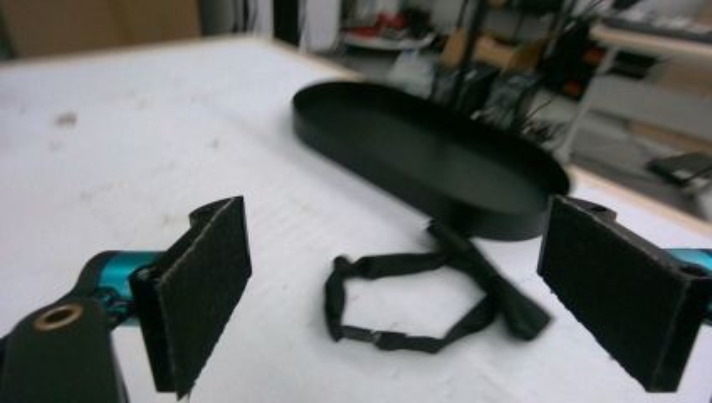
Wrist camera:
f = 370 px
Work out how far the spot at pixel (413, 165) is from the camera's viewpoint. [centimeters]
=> ~36.4 cm
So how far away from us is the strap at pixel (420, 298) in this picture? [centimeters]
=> ~23.6 cm
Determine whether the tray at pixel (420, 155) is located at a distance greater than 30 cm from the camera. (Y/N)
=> Y
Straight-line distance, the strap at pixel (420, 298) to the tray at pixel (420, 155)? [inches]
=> ~7.3 in
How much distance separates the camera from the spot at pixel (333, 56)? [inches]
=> ~107.7 in
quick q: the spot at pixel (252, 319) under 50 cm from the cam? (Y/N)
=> Y
